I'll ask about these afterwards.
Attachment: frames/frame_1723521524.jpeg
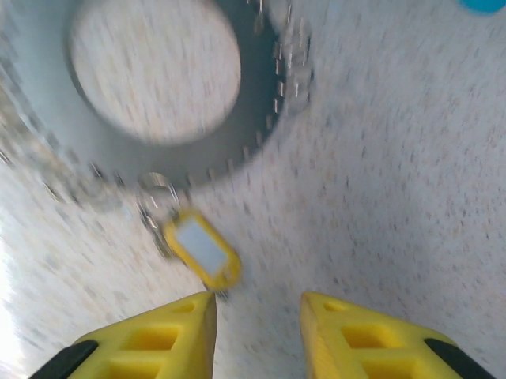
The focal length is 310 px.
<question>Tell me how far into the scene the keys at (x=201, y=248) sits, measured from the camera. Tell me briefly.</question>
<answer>The depth of the keys at (x=201, y=248) is 6.5 inches.</answer>
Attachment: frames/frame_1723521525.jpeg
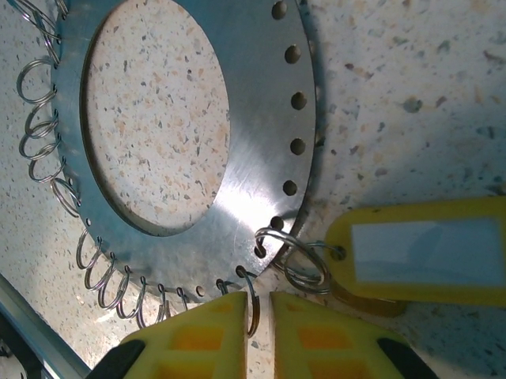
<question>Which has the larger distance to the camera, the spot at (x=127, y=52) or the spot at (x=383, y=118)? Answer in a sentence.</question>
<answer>Of the spot at (x=127, y=52) and the spot at (x=383, y=118), the more remote from the camera is the spot at (x=127, y=52).</answer>
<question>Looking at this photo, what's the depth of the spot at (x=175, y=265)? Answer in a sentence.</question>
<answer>From where the picture was taken, the spot at (x=175, y=265) is about 4.9 inches away.</answer>
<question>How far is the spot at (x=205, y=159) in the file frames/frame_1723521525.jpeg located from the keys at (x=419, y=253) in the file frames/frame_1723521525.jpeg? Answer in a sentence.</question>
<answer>A string stretched from the spot at (x=205, y=159) in the file frames/frame_1723521525.jpeg to the keys at (x=419, y=253) in the file frames/frame_1723521525.jpeg would measure 2.7 inches.</answer>
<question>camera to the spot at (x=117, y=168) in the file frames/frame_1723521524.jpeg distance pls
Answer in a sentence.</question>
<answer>Relative to the camera, the spot at (x=117, y=168) in the file frames/frame_1723521524.jpeg sits at a depth of 6.1 inches.</answer>
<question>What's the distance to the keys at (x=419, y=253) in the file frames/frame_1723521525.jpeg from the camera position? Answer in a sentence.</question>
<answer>The picture puts the keys at (x=419, y=253) in the file frames/frame_1723521525.jpeg at a depth of 2.7 inches.</answer>
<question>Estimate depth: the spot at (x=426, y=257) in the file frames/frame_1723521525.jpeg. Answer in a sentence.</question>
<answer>The spot at (x=426, y=257) in the file frames/frame_1723521525.jpeg lies at roughly 2.7 inches from the camera.</answer>
